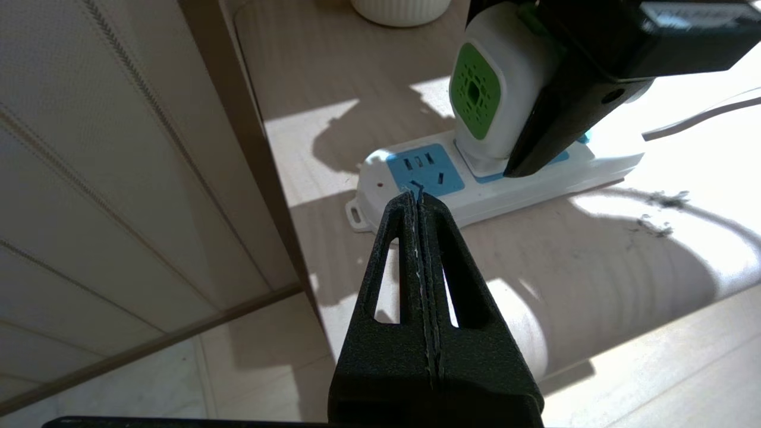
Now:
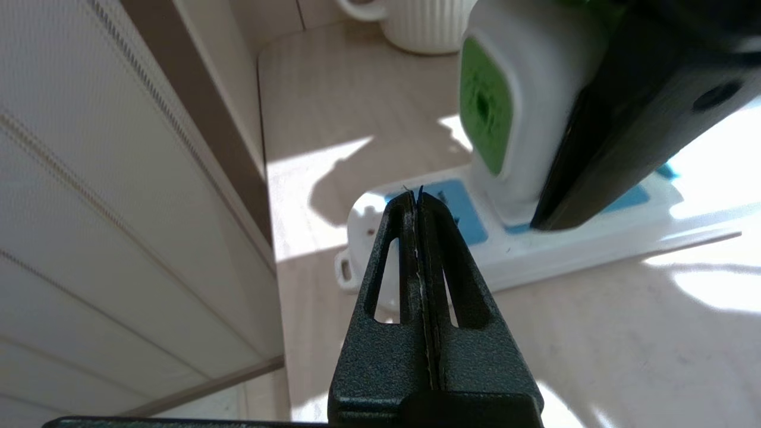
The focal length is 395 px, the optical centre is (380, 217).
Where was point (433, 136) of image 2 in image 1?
[407, 100]
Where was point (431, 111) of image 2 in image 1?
[402, 79]
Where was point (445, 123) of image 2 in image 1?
[416, 89]
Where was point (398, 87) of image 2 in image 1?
[371, 55]
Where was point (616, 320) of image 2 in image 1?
[551, 235]
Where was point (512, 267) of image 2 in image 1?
[487, 195]
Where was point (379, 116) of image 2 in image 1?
[358, 81]
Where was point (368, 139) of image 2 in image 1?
[355, 102]
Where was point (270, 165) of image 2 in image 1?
[267, 123]
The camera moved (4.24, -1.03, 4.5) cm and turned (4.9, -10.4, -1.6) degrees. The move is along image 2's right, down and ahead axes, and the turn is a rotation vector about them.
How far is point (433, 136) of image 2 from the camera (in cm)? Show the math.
Same point in image 1: (407, 100)
Lens distortion: small
Without the rotation = (407, 100) rotated by (-4.9, 10.4, 1.6) degrees = (482, 135)
Shift in x = 482 - 433 = 49 px
Pixels from centre = 482 - 380 = 102 px
Depth = (focal length * move right - pixels from centre * move ahead) / shift = (395 * 4.24 - 102 * 4.5) / 49 = (1674.8 - 459) / 49 = 1215.8 / 49 = 24.8 cm
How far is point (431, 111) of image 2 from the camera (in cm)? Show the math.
Same point in image 1: (402, 79)
Lens distortion: small
Without the rotation = (402, 79) rotated by (-4.9, 10.4, 1.6) degrees = (477, 114)
Shift in x = 477 - 431 = 46 px
Pixels from centre = 477 - 380 = 97 px
Depth = (focal length * move right - pixels from centre * move ahead) / shift = (395 * 4.24 - 97 * 4.5) / 46 = (1674.8 - 436.5) / 46 = 1238.3 / 46 = 26.9 cm
